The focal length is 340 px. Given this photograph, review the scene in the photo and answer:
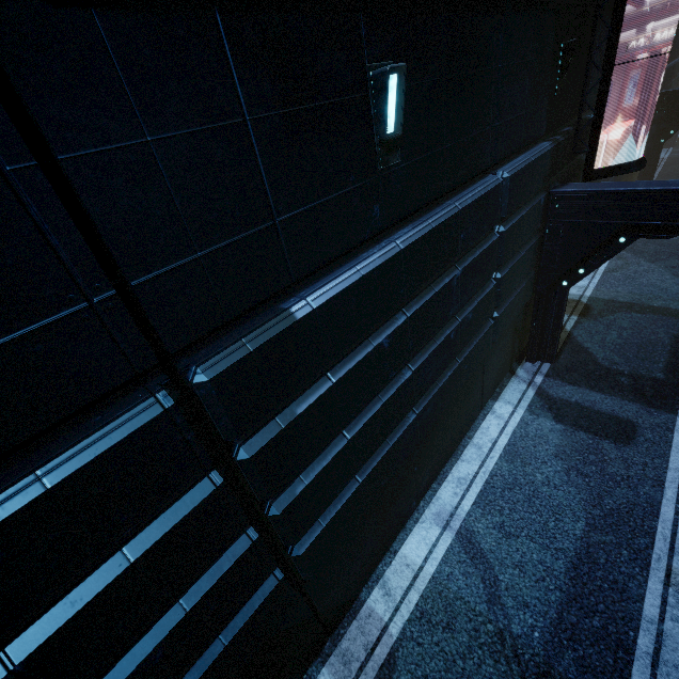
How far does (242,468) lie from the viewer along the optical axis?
319cm

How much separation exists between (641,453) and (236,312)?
913 cm

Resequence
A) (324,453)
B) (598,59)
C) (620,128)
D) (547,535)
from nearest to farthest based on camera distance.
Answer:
(324,453)
(547,535)
(598,59)
(620,128)

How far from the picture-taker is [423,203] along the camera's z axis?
4529 millimetres

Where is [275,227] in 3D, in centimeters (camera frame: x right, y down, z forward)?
(-55, -96, 295)

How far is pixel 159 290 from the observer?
238 cm

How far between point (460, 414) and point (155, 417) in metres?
6.98

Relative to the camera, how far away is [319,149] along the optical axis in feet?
10.1

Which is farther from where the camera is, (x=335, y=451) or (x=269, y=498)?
(x=335, y=451)

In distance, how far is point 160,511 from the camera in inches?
107

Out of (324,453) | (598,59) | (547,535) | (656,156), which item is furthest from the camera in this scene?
(656,156)

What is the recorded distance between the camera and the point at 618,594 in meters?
5.60

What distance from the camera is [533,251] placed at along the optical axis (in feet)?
26.6

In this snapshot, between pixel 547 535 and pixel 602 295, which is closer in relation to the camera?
pixel 547 535

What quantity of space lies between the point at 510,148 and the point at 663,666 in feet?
27.3

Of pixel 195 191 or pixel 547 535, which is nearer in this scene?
pixel 195 191

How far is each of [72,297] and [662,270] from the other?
17875mm

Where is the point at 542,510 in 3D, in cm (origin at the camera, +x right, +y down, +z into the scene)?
(407, 344, 686)

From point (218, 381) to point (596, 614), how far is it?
23.1 ft

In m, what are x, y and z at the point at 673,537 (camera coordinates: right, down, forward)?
(5.93, 3.53, 6.10)

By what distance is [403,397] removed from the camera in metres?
5.06

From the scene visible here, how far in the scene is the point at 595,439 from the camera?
7.91 metres

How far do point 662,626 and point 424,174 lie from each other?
24.8 feet
